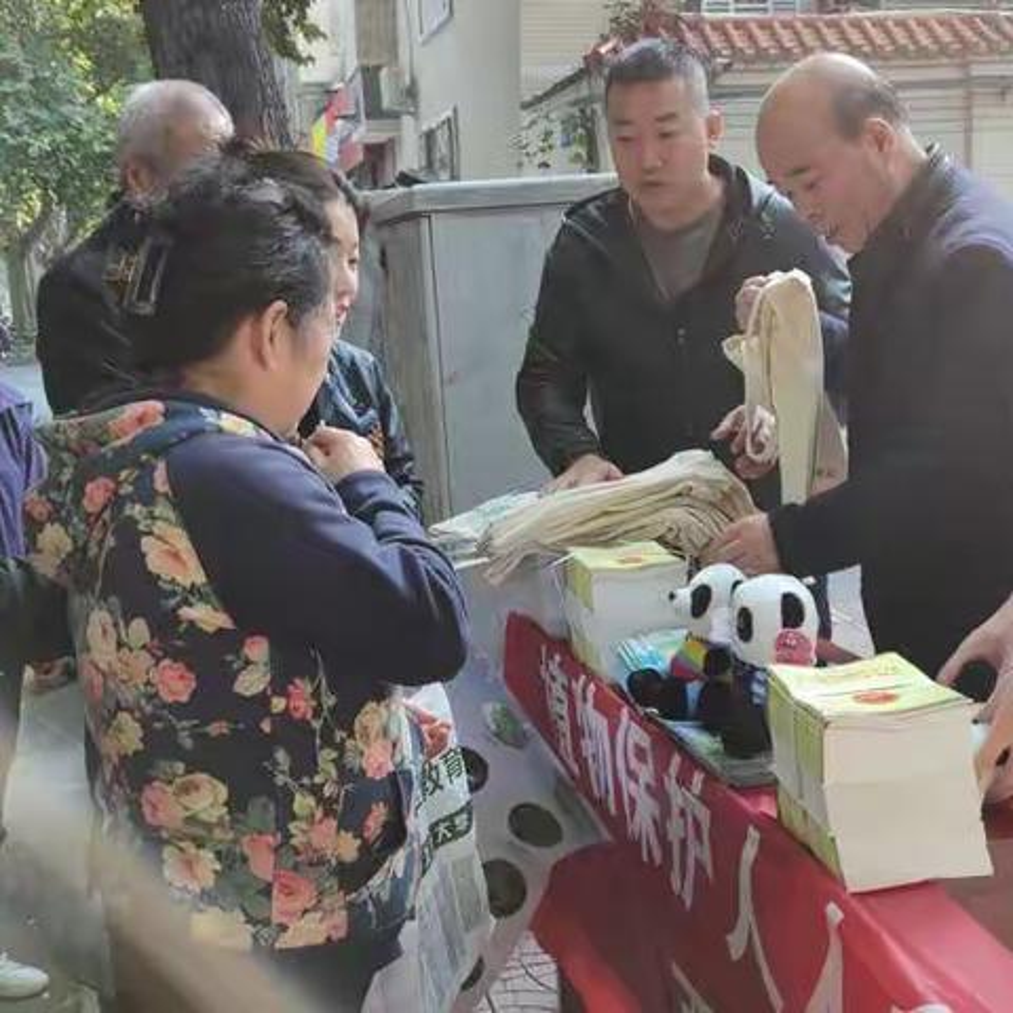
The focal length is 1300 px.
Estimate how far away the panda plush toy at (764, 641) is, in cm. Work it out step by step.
Edges: (777, 574), (765, 752)
Physical size ≈ 23.3 cm
Size in the image = √((777 − 765)² + (752 − 574)²) = 178 px
Distance from the camera = focal length × physical size / size in the image = 1300 × 23.3 / 178 = 170.2 cm
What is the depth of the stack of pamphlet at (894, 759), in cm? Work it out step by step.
Edges: (880, 654), (879, 890)
Physical size ≈ 23.4 cm
Size in the image = √((880 − 879)² + (890 − 654)²) = 236 px
Distance from the camera = focal length × physical size / size in the image = 1300 × 23.4 / 236 = 128.9 cm
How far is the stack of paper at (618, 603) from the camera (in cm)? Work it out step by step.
Edges: (610, 546), (610, 680)
Physical size ≈ 20.9 cm
Size in the image = 680 − 546 = 134 px
Distance from the camera = focal length × physical size / size in the image = 1300 × 20.9 / 134 = 202.8 cm
